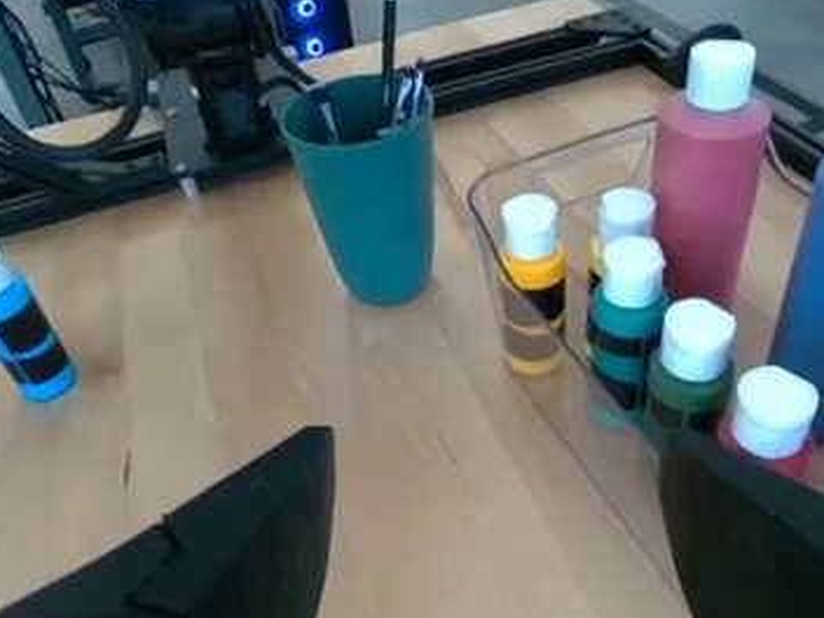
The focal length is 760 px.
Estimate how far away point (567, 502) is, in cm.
36.6
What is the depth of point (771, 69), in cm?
244.3
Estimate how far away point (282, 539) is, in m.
0.081
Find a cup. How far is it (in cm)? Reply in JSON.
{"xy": [364, 195], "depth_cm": 41.9}
